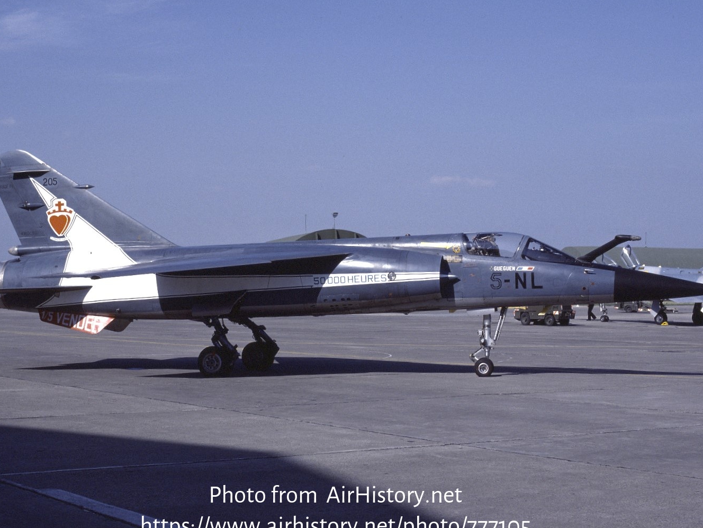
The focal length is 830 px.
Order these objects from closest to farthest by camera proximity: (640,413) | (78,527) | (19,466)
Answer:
1. (78,527)
2. (19,466)
3. (640,413)

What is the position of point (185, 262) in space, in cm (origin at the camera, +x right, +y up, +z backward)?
(-335, 3, -1658)

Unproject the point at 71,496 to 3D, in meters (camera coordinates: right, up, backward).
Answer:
(-2.24, -1.86, -6.57)

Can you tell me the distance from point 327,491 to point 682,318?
44983 mm

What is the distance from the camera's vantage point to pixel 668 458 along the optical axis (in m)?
8.26

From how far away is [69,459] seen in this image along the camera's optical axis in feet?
26.5

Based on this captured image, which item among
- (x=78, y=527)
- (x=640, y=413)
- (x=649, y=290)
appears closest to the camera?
(x=78, y=527)

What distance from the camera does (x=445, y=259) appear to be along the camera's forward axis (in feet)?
54.1

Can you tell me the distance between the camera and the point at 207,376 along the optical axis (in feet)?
55.1

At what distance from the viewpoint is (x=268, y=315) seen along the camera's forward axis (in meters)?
17.1

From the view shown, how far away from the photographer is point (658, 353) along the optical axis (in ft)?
75.1

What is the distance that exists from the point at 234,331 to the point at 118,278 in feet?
54.0

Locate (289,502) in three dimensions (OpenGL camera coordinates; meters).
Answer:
(-0.48, -1.87, -6.47)

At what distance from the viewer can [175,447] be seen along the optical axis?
882 centimetres

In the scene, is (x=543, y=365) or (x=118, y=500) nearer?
(x=118, y=500)

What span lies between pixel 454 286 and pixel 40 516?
11.3 metres

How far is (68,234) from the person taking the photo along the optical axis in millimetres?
18368

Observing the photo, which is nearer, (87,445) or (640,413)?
(87,445)

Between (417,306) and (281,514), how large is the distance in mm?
10463

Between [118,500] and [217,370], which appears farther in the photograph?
[217,370]

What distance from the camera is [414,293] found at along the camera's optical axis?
16.0 m

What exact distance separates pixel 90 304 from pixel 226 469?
428 inches

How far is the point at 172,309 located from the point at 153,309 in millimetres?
416
